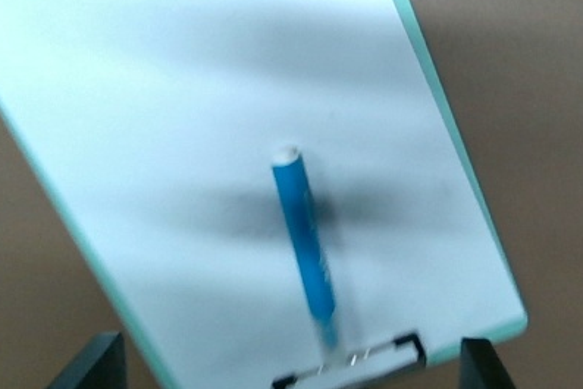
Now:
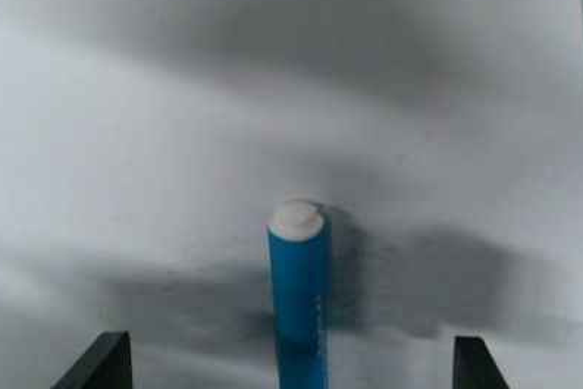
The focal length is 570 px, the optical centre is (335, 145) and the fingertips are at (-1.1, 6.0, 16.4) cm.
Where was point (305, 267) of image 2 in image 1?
[294, 182]
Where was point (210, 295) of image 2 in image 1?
[246, 213]
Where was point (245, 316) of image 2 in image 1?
[268, 221]
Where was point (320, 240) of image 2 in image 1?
[298, 163]
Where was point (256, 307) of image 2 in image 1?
[273, 215]
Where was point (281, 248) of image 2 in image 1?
[279, 172]
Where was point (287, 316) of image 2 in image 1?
[290, 211]
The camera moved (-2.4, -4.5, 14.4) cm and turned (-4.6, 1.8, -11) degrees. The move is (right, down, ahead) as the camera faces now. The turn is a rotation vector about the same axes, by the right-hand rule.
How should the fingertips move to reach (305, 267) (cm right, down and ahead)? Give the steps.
Same point in image 1: (294, 182)
Lens distortion: small
With the camera's turn undone = (294, 182) rotated by (4.6, -1.8, 11) degrees = (274, 126)
Disparity in y = 126 - 267 = -141 px
Pixels from centre = 126 - 145 = -19 px
Depth = (focal length × move down - pixels from centre × move ahead) / disparity = (570 × (-4.5) - (-19) × 14.4) / (-141) = (-2565 - (-273.6)) / (-141) = -2291.4 / (-141) = 16.3 cm
Right of the camera = (x - centre x) × depth / focal length = (305 - 335) × 16.3 / 570 = -0.9 cm
Down from the camera = (y - centre y) × depth / focal length = (267 - 145) × 16.3 / 570 = 3.5 cm
From the fingertips = (right, down, depth) - fingertips = (-0.9, 3.5, 16.3) - (-1.1, 6.0, 16.4) = (0.2, -2.5, -0.1) cm
Between the fingers? no
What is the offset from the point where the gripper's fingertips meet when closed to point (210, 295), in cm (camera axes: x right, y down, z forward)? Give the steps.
Same point in image 1: (246, 213)
Lens distortion: small
With the camera's turn undone = (246, 213) rotated by (4.6, -1.8, 11) degrees = (221, 148)
Disparity in y = 148 - 295 = -147 px
Pixels from centre = 148 - 145 = 3 px
Depth = (focal length × move down - pixels from centre × move ahead) / disparity = (570 × (-4.5) - 3 × 14.4) / (-147) = (-2565 - 43.2) / (-147) = -2608.2 / (-147) = 17.7 cm
Right of the camera = (x - centre x) × depth / focal length = (210 - 335) × 17.7 / 570 = -3.9 cm
Down from the camera = (y - centre y) × depth / focal length = (295 - 145) × 17.7 / 570 = 4.7 cm
From the fingertips = (right, down, depth) - fingertips = (-3.9, 4.7, 17.7) - (-1.1, 6.0, 16.4) = (-2.8, -1.3, 1.3) cm
Between the fingers? maybe
